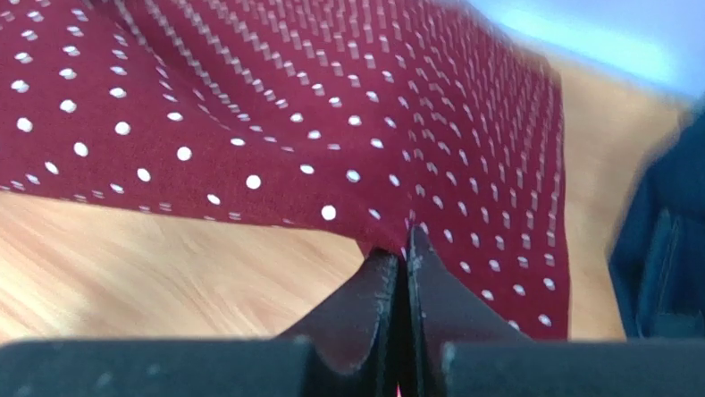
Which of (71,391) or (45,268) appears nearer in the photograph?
(71,391)

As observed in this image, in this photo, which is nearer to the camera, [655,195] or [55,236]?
[655,195]

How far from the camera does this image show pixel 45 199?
59.8 centimetres

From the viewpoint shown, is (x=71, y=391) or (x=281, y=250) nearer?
(x=71, y=391)

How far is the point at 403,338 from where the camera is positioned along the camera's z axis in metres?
0.078

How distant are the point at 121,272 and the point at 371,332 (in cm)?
52.1

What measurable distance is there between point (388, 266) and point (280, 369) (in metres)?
0.077

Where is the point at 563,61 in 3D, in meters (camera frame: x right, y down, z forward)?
(0.188, -0.122, 0.490)

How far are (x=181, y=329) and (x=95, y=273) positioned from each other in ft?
0.352

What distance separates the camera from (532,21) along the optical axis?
20.09 inches

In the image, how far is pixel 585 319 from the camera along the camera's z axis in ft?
1.418

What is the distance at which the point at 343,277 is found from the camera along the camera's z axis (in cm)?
49.5

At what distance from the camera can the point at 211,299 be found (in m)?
0.522

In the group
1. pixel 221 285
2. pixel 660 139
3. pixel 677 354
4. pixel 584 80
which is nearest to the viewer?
pixel 677 354

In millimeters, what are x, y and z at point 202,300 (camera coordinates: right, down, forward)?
(-129, 88, 524)

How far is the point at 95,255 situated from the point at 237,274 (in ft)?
0.481

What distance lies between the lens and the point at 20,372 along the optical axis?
0.036 meters

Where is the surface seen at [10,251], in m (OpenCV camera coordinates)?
(-0.328, 0.050, 0.592)

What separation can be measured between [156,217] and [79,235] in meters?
0.081

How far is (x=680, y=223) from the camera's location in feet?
1.002

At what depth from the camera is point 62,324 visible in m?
0.555

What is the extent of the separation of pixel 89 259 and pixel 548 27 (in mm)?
477

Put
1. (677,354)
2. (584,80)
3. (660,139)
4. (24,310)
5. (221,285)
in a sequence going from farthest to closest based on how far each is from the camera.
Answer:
1. (24,310)
2. (221,285)
3. (584,80)
4. (660,139)
5. (677,354)
